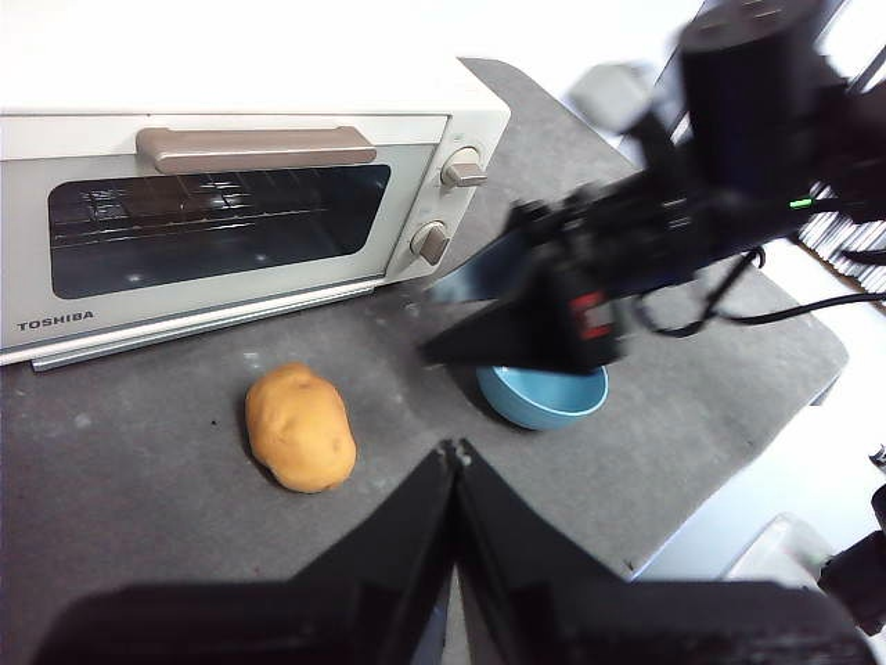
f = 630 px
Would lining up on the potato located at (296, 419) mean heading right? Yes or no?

no

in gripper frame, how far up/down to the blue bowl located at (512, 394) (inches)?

6 down

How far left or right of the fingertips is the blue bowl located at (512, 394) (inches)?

2 to the right

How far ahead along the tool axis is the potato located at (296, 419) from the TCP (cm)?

26

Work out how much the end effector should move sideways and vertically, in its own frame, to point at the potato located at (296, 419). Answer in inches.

4 to the left; 5 down

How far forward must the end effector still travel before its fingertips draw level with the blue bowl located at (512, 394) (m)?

0.34

